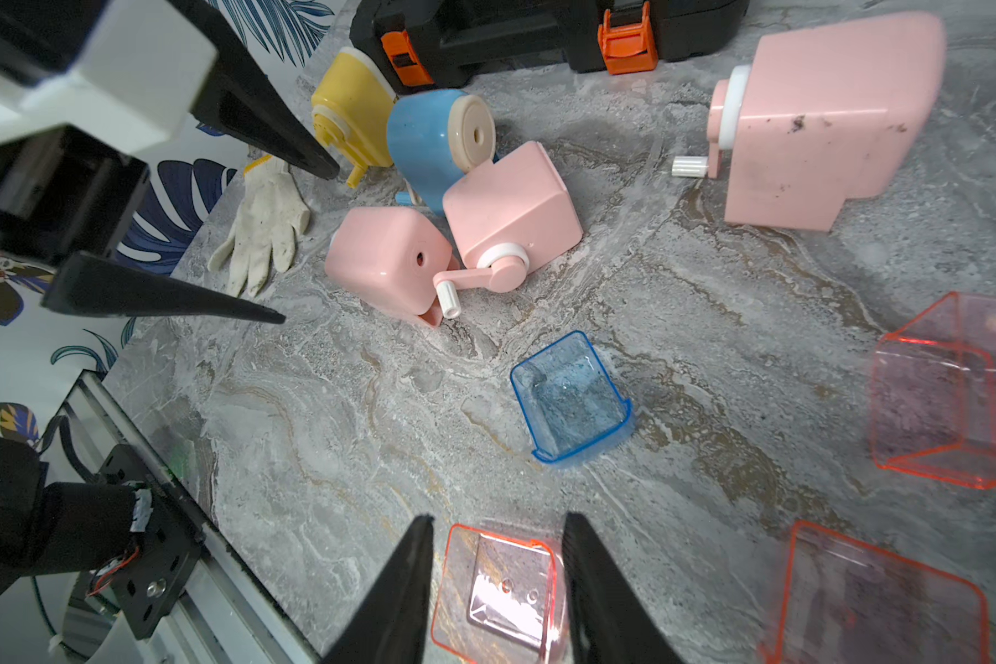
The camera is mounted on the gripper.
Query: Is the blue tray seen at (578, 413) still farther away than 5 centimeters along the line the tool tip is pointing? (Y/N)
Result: Y
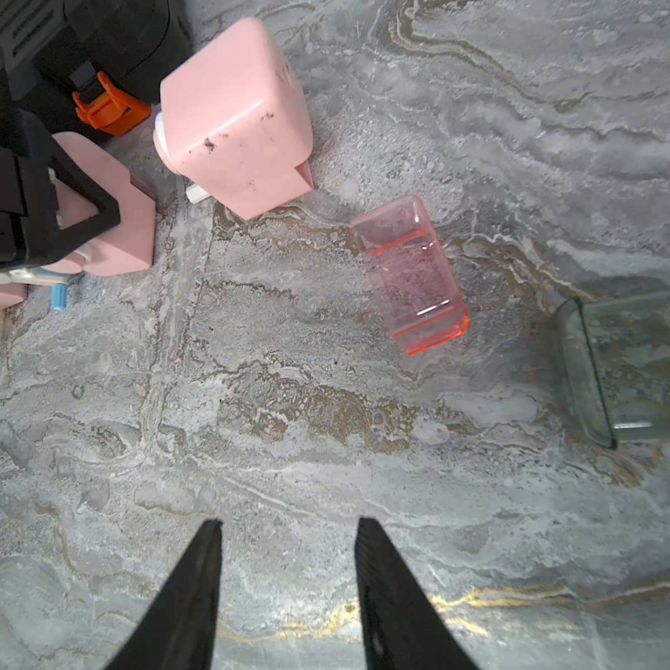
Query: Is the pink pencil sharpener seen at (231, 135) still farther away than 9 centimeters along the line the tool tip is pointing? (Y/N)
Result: Y
